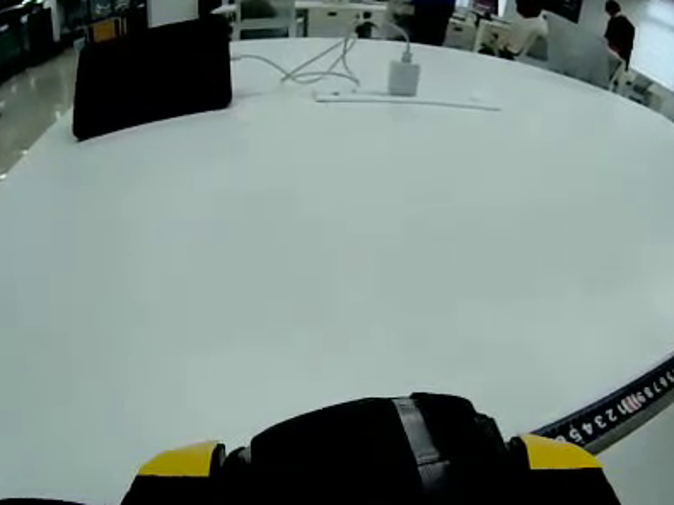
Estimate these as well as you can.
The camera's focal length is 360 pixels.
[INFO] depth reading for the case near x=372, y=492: 7.0 centimeters
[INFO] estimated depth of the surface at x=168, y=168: 31.0 centimeters
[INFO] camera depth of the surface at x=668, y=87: 305.8 centimeters
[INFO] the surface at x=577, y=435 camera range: 12.8 centimeters
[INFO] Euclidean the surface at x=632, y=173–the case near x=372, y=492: 53.8 centimeters
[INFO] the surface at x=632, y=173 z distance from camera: 37.9 centimeters
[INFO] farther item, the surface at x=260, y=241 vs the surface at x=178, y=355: the surface at x=260, y=241
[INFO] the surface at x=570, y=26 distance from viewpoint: 136.7 centimeters
